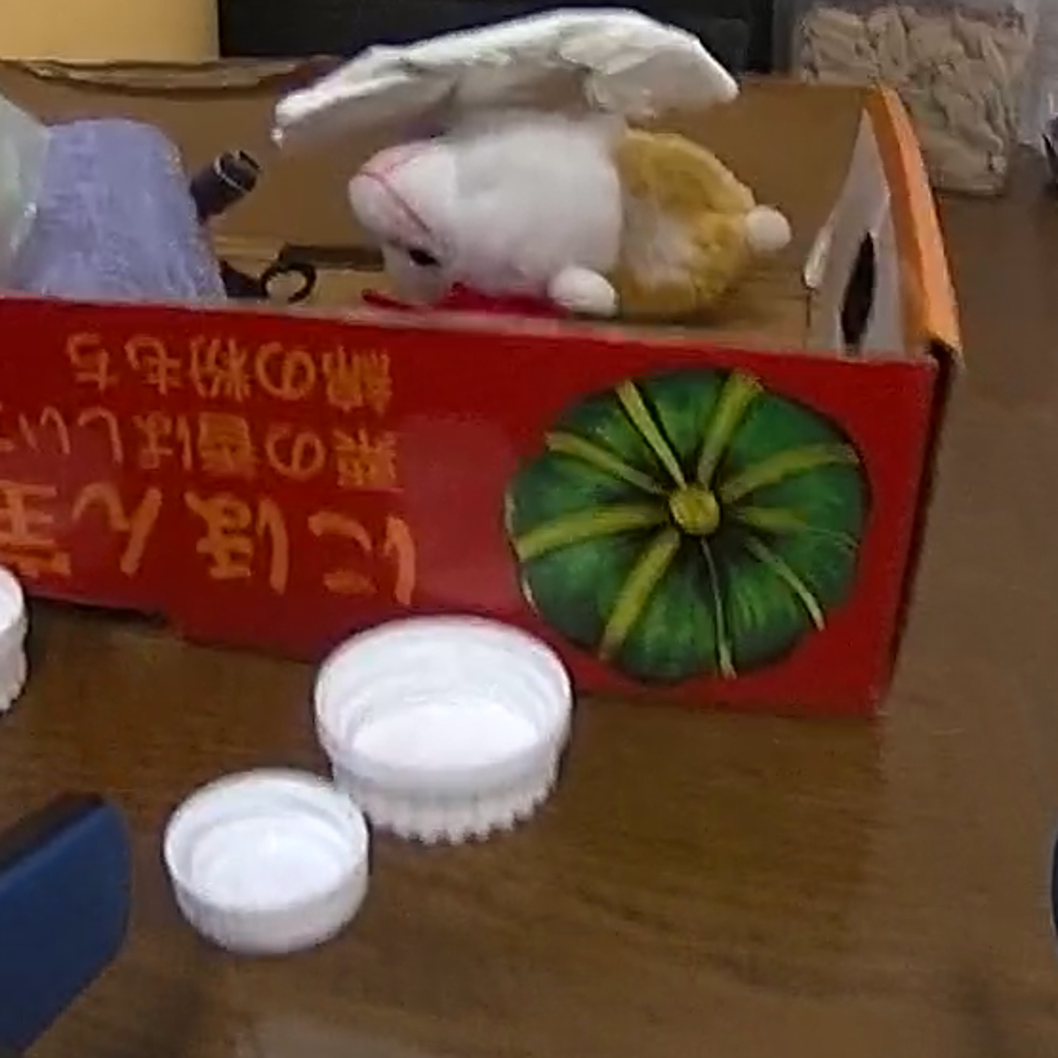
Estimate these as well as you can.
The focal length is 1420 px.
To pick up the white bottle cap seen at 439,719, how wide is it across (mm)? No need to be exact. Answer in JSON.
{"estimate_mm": 39}
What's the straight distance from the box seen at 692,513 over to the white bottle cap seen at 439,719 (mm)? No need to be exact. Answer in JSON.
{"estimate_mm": 52}
